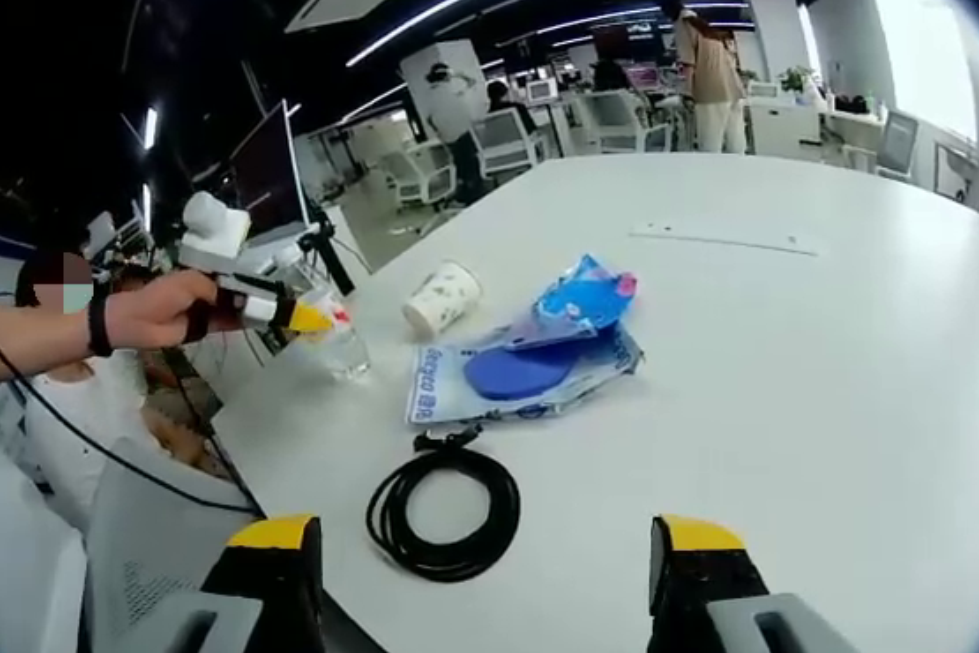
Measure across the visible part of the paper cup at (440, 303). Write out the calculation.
True span ≈ 6.0 cm
Edges: (421, 284), (457, 320)
Apparent span = √((457 − 421)² + (320 − 284)²) = 51 px
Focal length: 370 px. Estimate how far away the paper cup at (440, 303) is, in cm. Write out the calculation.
Distance = focal length × true span / apparent span = 370 × 6.0 / 51 = 43.5 cm
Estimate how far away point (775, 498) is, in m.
0.167
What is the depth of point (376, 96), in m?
4.270
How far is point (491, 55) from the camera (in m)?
3.919
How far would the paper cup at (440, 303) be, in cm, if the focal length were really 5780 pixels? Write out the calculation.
Distance = focal length × true span / apparent span = 5780 × 6.0 / 51 = 680.0 cm
